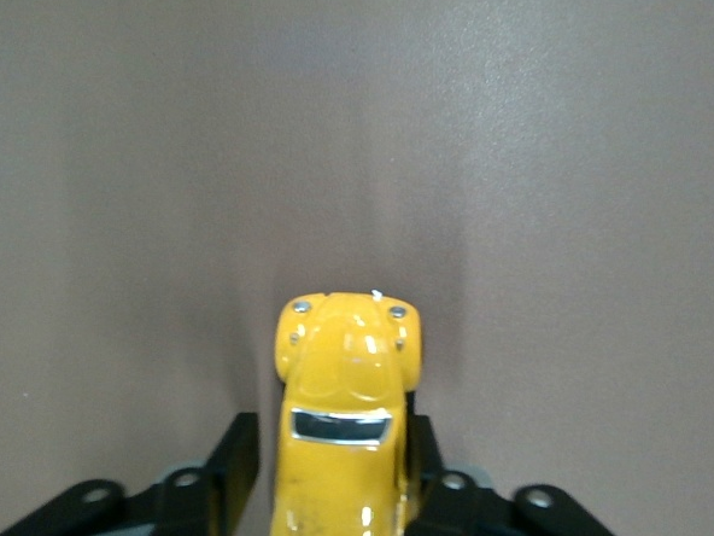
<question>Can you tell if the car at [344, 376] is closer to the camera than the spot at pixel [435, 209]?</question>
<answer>yes</answer>
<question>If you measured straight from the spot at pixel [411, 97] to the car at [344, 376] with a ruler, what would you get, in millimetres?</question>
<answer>95 millimetres or so.</answer>
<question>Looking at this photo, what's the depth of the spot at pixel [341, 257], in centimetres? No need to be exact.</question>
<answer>Roughly 16 centimetres.</answer>
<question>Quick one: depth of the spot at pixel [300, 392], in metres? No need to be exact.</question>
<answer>Looks like 0.13 metres.</answer>
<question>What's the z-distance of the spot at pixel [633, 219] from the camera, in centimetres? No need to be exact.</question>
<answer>I'd estimate 16 centimetres.</answer>
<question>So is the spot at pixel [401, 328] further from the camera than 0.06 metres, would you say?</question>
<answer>yes</answer>
